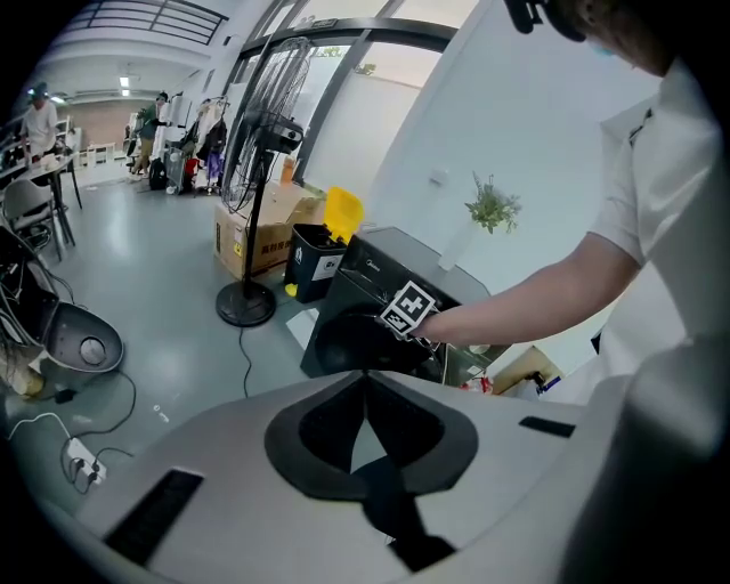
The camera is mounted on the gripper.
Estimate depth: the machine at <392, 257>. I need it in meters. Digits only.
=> 0.470
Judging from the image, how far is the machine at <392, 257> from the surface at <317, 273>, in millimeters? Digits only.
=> 802
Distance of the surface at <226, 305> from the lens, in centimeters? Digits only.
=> 94.6
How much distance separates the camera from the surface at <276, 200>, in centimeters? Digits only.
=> 122.6
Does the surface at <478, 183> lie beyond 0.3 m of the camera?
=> Yes.
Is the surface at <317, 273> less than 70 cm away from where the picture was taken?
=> No.
